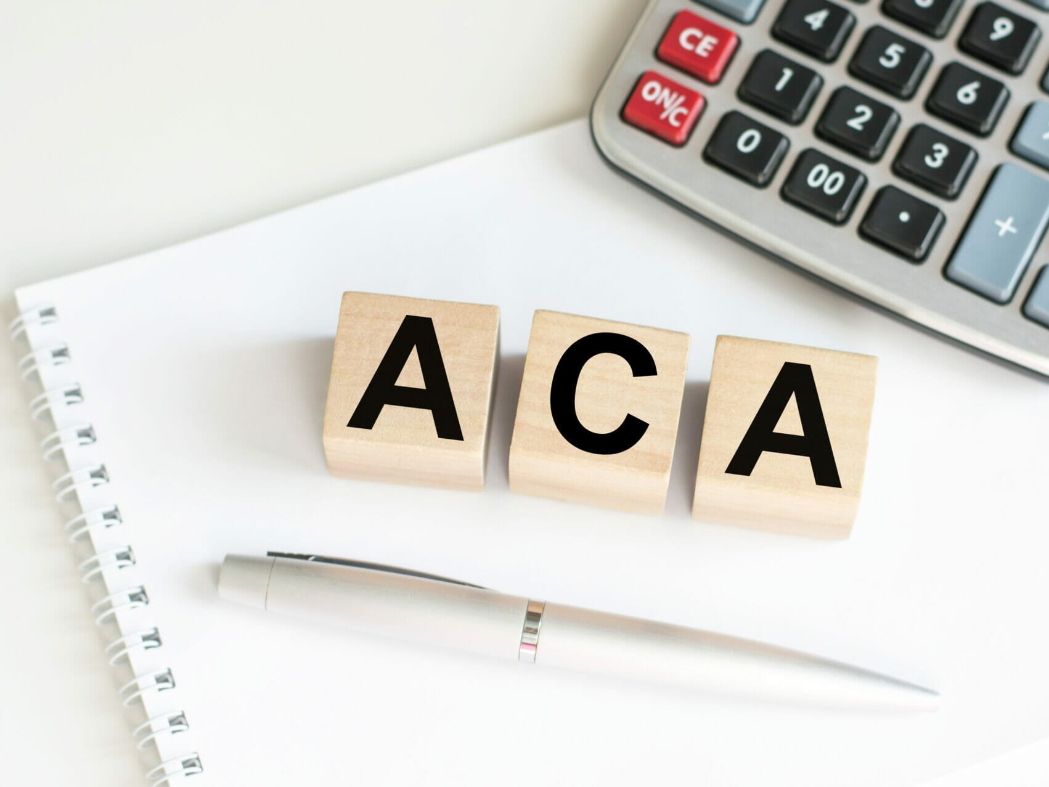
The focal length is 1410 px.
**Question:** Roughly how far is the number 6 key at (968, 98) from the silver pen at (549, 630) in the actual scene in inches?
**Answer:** Estimated: 5.1 inches.

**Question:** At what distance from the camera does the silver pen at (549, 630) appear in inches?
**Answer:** 9.8 inches.

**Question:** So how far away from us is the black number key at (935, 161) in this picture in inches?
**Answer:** About 10.7 inches from the camera.

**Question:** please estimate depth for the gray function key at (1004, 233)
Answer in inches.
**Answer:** It's 10.5 inches away.

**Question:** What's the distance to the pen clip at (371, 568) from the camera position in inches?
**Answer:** 10.0 inches or so.

